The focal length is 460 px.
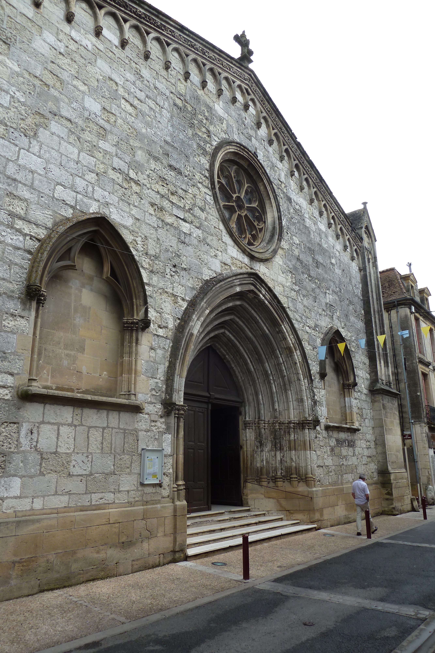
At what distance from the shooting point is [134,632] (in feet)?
12.6

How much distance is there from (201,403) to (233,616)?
17.3ft

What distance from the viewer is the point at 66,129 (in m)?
6.26

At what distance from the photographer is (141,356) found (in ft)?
21.7

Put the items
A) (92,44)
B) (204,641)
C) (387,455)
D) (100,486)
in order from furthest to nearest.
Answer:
(387,455) > (92,44) > (100,486) > (204,641)

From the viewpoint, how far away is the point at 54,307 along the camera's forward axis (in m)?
5.99

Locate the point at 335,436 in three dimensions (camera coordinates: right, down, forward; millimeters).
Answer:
(2827, 2619, 11039)

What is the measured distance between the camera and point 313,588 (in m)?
5.20

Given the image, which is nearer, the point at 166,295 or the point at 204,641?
the point at 204,641

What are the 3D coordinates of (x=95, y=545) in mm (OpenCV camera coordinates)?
(-1451, 2595, 5469)

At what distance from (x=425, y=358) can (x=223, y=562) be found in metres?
15.9

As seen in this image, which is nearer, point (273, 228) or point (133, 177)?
point (133, 177)

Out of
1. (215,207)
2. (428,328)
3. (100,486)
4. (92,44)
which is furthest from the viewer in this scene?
(428,328)

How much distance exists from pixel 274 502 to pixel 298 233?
248 inches

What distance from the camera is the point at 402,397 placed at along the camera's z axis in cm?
1831

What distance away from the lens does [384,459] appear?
12836mm

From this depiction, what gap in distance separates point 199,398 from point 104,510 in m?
3.87

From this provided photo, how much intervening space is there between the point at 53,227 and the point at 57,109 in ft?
5.68

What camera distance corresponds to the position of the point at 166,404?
673 cm

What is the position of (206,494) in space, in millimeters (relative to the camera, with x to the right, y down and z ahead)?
(-213, 3258, 8984)

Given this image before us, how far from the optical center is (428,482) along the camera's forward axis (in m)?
16.8

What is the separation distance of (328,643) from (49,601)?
108 inches

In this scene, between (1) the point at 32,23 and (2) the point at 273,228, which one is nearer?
(1) the point at 32,23
